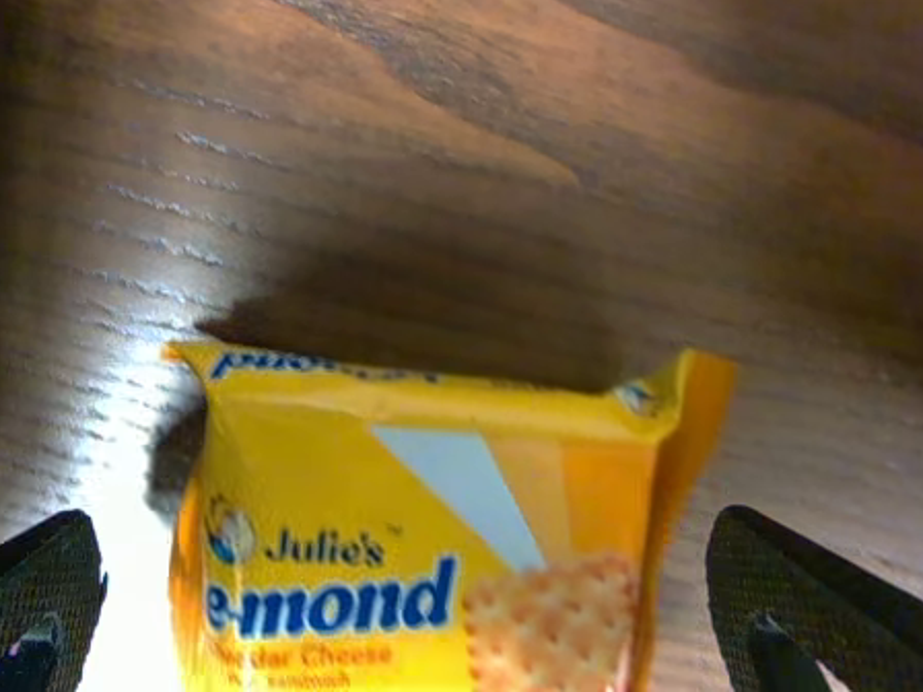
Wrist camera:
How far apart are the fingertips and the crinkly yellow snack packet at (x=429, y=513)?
Close to 1.6 centimetres.
